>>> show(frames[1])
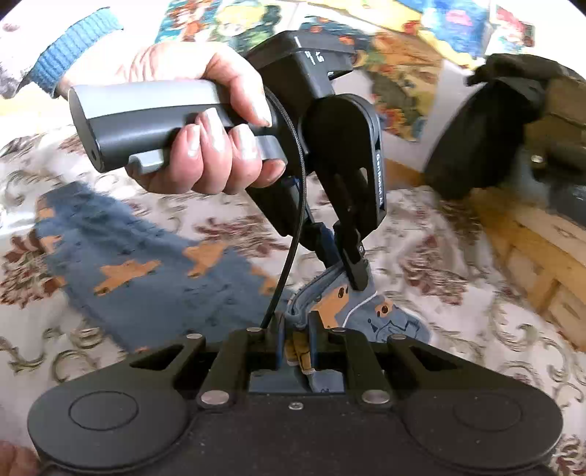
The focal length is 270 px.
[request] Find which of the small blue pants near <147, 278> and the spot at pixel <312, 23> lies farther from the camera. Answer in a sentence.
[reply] Comparing how far the small blue pants near <147, 278> and the spot at pixel <312, 23> are from the camera, the farther is the spot at pixel <312, 23>.
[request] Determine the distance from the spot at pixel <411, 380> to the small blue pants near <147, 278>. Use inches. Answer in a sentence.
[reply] Measured in 3D, the distance from the spot at pixel <411, 380> to the small blue pants near <147, 278> is 11.7in.
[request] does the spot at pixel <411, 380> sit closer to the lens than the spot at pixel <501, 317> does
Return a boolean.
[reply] True
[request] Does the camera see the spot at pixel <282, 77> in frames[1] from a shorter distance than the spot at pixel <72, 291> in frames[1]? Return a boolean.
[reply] True
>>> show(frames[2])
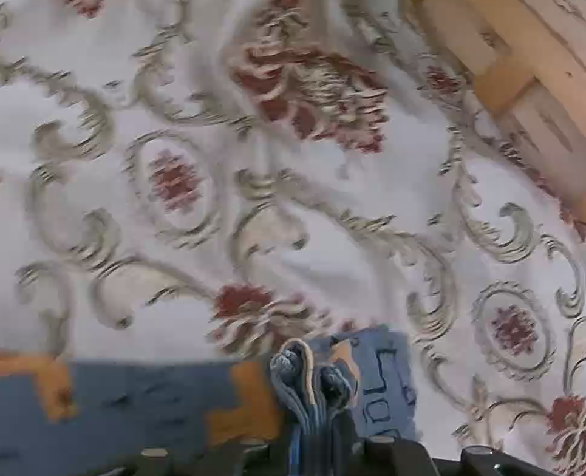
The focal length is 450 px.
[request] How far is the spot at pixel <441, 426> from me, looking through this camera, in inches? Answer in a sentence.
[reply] In this image, the depth of the spot at pixel <441, 426> is roughly 11.2in.
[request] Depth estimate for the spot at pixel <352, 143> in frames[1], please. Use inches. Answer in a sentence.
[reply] The spot at pixel <352, 143> in frames[1] has a depth from the camera of 5.6in.
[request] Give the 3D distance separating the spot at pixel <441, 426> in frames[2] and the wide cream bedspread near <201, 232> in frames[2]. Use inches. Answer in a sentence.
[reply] Measured point to point, the spot at pixel <441, 426> in frames[2] and the wide cream bedspread near <201, 232> in frames[2] are 8.4in apart.
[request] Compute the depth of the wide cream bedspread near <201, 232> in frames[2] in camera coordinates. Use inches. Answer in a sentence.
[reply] The estimated depth of the wide cream bedspread near <201, 232> in frames[2] from the camera is 11.2in.
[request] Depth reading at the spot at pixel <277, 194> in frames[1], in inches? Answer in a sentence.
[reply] The camera sees the spot at pixel <277, 194> in frames[1] at a depth of 7.3in.
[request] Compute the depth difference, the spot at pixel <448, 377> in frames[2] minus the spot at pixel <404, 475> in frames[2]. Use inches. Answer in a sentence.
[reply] The camera's distance to the spot at pixel <448, 377> in frames[2] is greater than its distance to the spot at pixel <404, 475> in frames[2] by 9.5in.
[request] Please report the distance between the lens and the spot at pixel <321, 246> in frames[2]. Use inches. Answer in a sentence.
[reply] The range from the camera to the spot at pixel <321, 246> in frames[2] is 12.7in.
